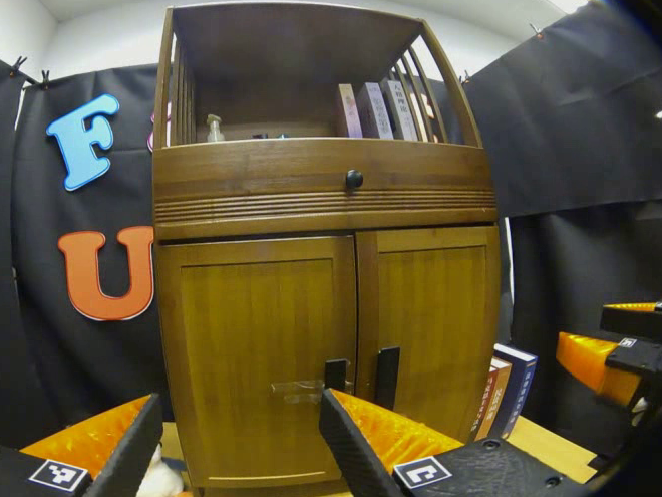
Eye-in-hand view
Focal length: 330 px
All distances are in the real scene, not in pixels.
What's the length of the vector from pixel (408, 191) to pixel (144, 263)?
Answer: They're about 27.1in apart.
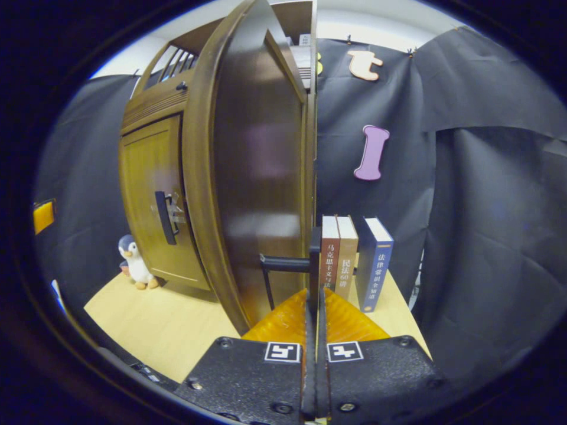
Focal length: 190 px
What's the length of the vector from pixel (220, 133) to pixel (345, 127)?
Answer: They're about 37.0in apart.
